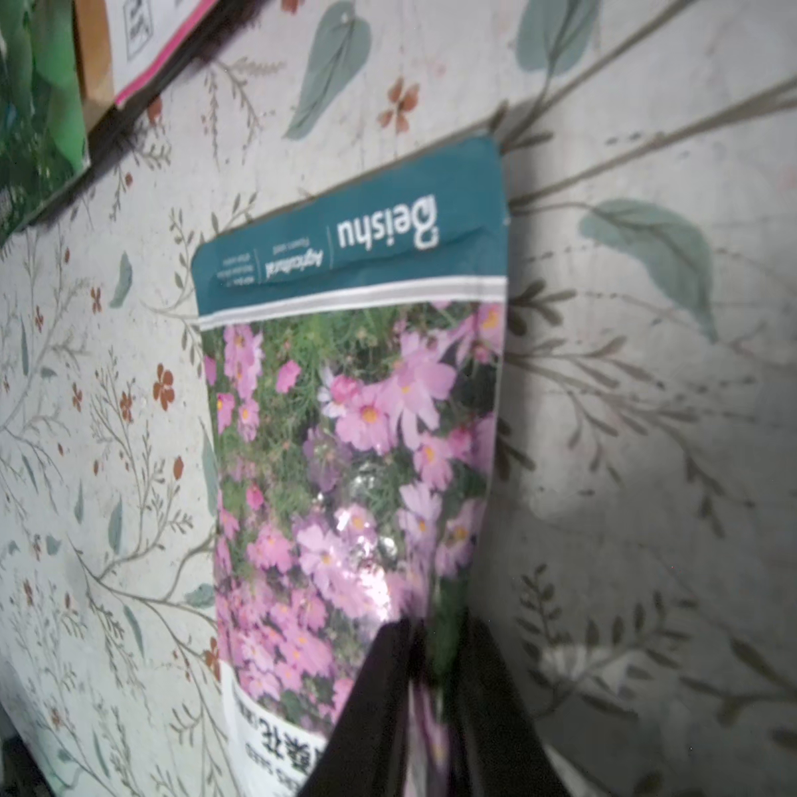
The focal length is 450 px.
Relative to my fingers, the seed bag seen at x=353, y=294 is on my left.
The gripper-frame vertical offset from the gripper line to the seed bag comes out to sixty-two millimetres up.
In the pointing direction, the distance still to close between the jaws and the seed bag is thirty-four millimetres.
